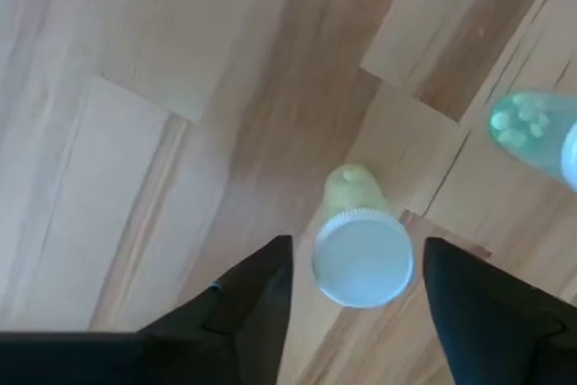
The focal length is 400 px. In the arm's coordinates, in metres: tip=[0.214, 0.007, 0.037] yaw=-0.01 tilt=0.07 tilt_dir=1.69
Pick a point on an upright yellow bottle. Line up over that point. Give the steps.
Upright yellow bottle: pixel (357, 244)
Where the gripper would land: (366, 256)
Offset right in the picture ≈ -0.003 m
Offset up in the picture ≈ 0.006 m
Picture right, in the arm's axes = (cos(yaw), sin(yaw)) = (cos(-0.01), sin(-0.01)) = (1.000, -0.010)
Picture up, in the arm's axes = (-sin(yaw), cos(yaw)) = (0.010, 1.000)
Move = offset right × picture right + offset up × picture up = -0.003 × (1.000, -0.010) + 0.006 × (0.010, 1.000) = (-0.003, 0.006) m
Goal = tip + move = (0.214, 0.007) + (-0.003, 0.006) = (0.211, 0.013) m
Distance to move = √((-0.003)² + 0.006²) = 0.007 m
Lined up to begin with (within 0.02 m)? 0.007 < 0.02, so yes
